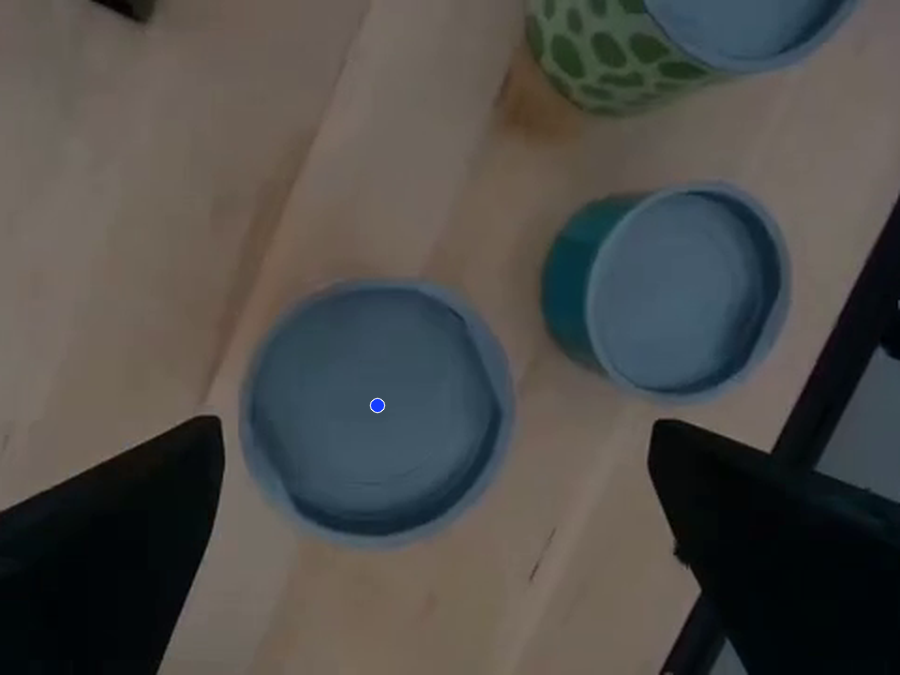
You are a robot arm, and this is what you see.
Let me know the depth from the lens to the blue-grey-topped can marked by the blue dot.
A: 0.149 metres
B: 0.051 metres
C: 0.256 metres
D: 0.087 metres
A: 0.149 metres
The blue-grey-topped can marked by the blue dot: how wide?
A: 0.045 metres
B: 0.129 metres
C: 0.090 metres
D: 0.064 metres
D: 0.064 metres
